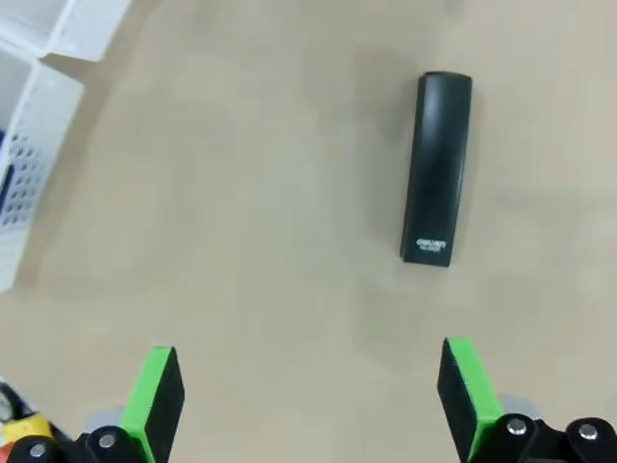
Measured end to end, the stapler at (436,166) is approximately 11.0 centimetres.
